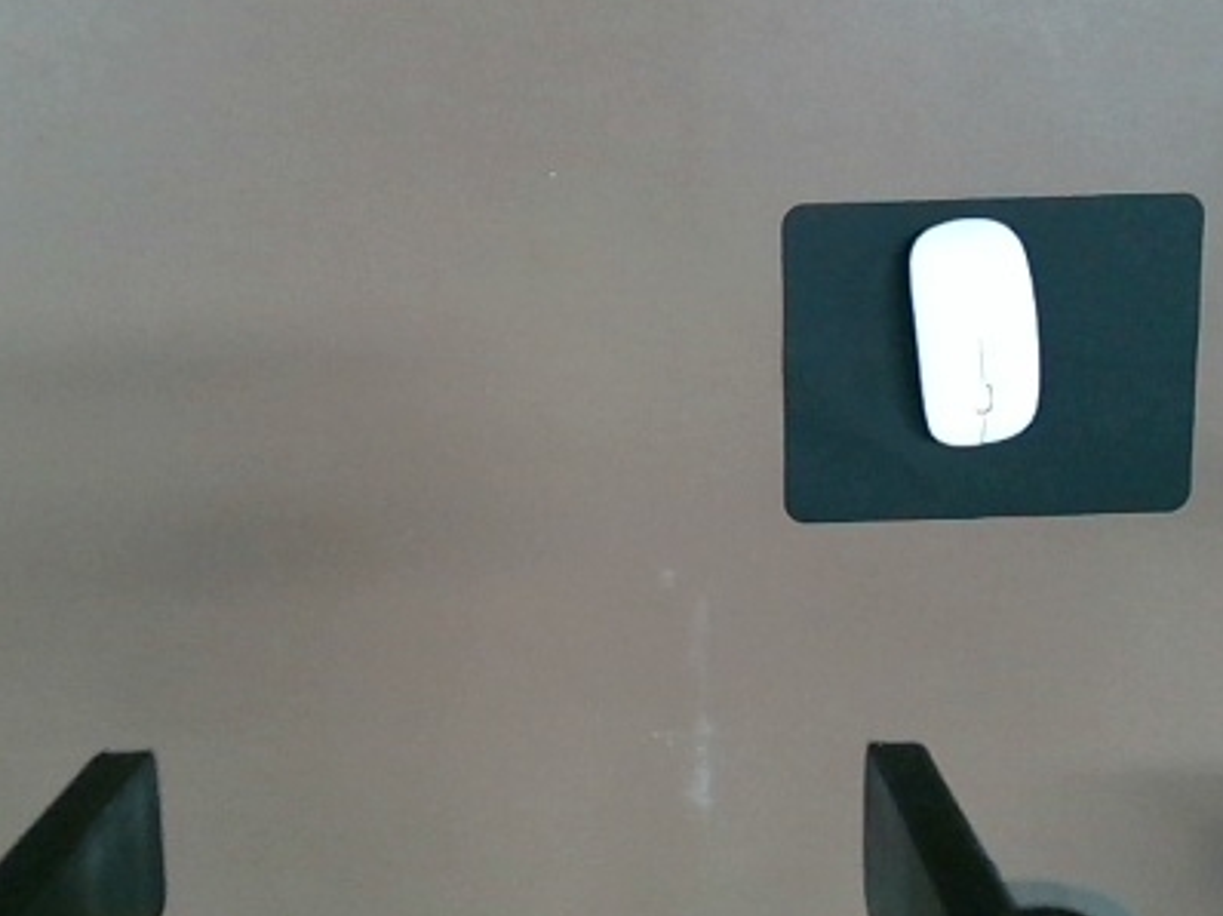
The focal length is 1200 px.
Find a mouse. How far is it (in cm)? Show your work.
Location: (975, 321)
Endpoints: (963, 218), (989, 444)
Size in pixels = sqrt((989 - 963)**2 + (444 - 218)**2) = 227 px
Actual size ~ 11.2 cm
Depth = focal length * actual size / size in pixels = 1200 * 11.2 / 227 = 59.2 cm
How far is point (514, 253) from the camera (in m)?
0.588
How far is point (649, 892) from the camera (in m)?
0.645
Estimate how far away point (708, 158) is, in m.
0.580
